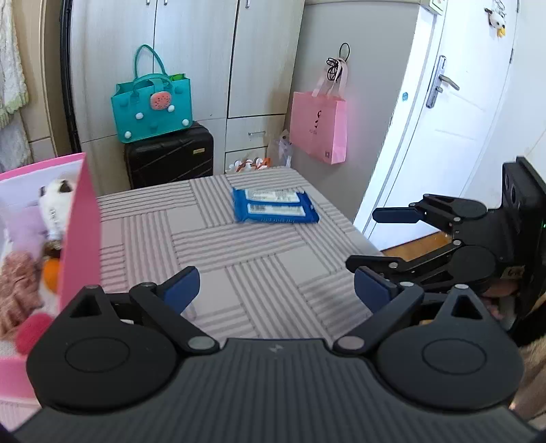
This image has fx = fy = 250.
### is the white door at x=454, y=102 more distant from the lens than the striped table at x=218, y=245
Yep.

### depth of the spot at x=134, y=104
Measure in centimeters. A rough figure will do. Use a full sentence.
Measured from the camera, the spot at x=134, y=104 is 72 centimeters away.

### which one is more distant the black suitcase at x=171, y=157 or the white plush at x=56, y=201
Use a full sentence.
Between the black suitcase at x=171, y=157 and the white plush at x=56, y=201, the one lying at greater depth is the black suitcase.

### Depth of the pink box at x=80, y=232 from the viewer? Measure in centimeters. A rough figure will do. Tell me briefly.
The depth of the pink box at x=80, y=232 is 21 centimeters.

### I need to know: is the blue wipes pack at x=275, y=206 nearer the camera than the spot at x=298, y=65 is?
Yep.

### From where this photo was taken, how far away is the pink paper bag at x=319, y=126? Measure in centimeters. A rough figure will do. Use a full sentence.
The camera's distance to the pink paper bag at x=319, y=126 comes out to 99 centimeters.

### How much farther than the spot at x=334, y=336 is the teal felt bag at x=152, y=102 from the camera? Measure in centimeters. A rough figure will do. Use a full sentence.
The teal felt bag at x=152, y=102 is more remote from the camera than the spot at x=334, y=336 by 49 centimeters.

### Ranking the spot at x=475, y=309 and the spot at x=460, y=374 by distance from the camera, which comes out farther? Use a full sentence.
Between the spot at x=460, y=374 and the spot at x=475, y=309, the one that lies farther from the camera is the spot at x=475, y=309.

